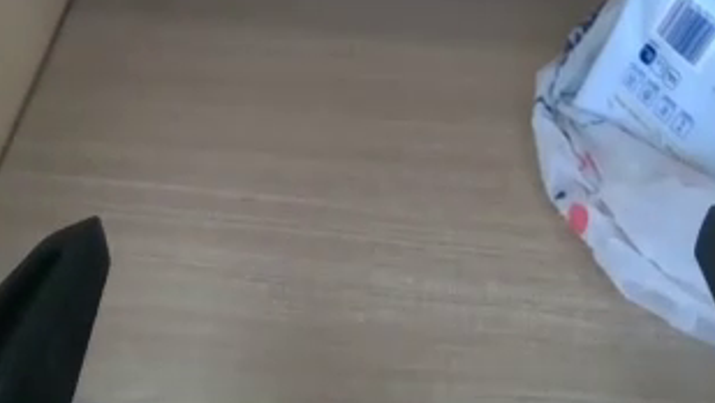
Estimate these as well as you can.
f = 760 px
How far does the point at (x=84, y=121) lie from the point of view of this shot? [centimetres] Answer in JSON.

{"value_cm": 43.5}

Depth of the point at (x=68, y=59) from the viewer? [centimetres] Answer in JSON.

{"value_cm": 46.5}

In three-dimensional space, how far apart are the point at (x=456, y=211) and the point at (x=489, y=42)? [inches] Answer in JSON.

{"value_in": 5.5}

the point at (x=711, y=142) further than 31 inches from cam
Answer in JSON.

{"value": false}

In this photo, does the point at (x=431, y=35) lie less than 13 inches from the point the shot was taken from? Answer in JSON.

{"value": false}

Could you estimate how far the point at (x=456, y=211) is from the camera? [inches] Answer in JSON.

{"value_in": 16.2}

